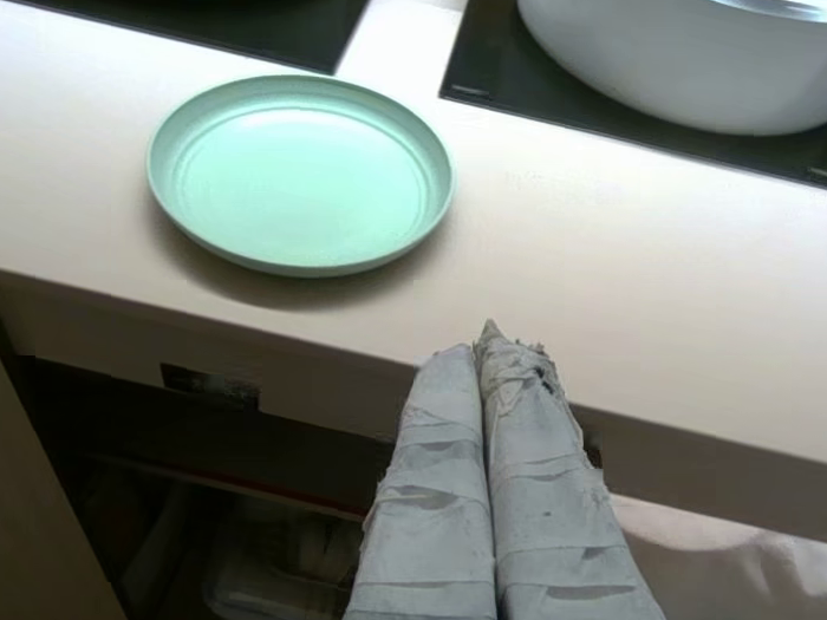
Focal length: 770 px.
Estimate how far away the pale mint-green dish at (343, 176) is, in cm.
50.2
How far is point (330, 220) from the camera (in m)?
0.513
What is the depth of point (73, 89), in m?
0.561
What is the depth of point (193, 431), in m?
0.894
